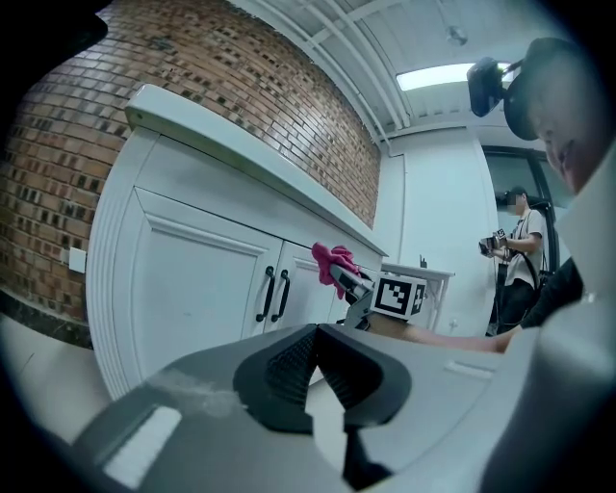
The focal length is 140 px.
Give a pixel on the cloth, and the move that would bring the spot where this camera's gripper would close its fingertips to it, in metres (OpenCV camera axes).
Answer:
[322,255], offset (0.019, -0.036, 0.220)

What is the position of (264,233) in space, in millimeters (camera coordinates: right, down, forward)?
(-95, -29, 286)

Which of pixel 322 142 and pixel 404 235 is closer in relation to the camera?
pixel 322 142

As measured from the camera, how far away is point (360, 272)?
33.9 cm

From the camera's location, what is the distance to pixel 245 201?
0.250 m

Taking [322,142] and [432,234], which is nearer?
[322,142]

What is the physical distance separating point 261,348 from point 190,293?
220 mm

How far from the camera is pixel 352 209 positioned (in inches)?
54.69

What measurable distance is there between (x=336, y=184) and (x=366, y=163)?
76.3cm

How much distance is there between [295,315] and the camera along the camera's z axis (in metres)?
0.360

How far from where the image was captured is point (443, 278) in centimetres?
75.2

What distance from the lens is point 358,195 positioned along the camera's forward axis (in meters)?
1.450

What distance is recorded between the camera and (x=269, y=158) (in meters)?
0.226

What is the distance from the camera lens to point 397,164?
67.50 inches

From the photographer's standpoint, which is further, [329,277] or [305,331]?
[329,277]

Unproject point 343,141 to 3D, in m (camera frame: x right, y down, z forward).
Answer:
(0.310, -1.031, 1.200)

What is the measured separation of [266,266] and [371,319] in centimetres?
22.9

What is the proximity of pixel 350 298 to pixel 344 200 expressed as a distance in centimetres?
113.4
